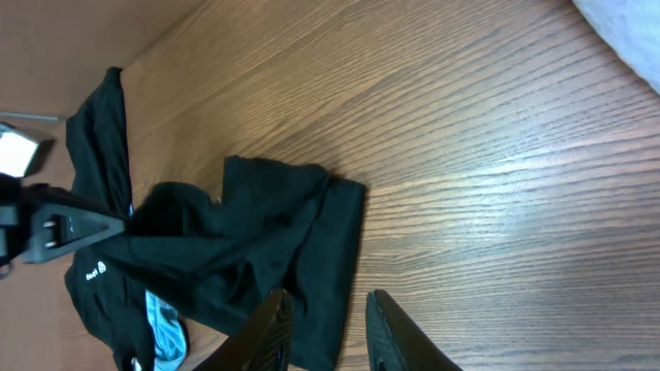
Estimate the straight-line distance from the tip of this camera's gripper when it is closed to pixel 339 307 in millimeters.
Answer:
303

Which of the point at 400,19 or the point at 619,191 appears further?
the point at 400,19

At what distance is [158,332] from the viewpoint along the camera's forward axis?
58.1 cm

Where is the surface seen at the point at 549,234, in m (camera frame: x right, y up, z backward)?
(0.188, -0.043, -0.280)

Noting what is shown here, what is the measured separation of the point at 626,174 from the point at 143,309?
0.703 meters

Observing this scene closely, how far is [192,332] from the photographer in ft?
1.806

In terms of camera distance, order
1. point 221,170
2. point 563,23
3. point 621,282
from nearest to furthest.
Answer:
point 621,282 < point 563,23 < point 221,170

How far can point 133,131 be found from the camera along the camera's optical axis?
676 mm

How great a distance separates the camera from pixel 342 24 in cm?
40.1

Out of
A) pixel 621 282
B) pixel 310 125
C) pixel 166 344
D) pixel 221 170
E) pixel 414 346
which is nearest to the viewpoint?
pixel 414 346

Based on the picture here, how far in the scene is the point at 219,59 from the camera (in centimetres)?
53.0

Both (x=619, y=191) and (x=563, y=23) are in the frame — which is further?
(x=563, y=23)

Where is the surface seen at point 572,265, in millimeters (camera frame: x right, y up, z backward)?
(201, -67, -271)

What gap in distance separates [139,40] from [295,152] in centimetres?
43.4

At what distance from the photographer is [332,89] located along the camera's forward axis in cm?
40.8

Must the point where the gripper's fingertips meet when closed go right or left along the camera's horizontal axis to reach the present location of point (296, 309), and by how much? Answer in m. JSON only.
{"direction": "left", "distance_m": 0.036}

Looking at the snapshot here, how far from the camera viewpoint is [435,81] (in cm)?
33.7

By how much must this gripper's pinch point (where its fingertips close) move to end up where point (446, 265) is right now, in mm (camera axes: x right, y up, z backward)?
(117, -45, -233)

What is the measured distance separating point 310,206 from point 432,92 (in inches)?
7.20

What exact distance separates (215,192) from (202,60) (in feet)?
0.732

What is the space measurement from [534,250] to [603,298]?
5.6cm

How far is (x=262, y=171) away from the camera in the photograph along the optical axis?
43.1 cm

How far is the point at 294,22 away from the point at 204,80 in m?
0.195

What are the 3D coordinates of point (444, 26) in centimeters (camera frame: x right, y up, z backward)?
(11.8, 15.8, -33.3)

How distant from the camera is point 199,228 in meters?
0.454

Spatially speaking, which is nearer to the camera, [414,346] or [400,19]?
[414,346]

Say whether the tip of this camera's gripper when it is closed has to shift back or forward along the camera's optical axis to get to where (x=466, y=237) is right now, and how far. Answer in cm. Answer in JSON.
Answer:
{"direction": "forward", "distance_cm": 22.2}
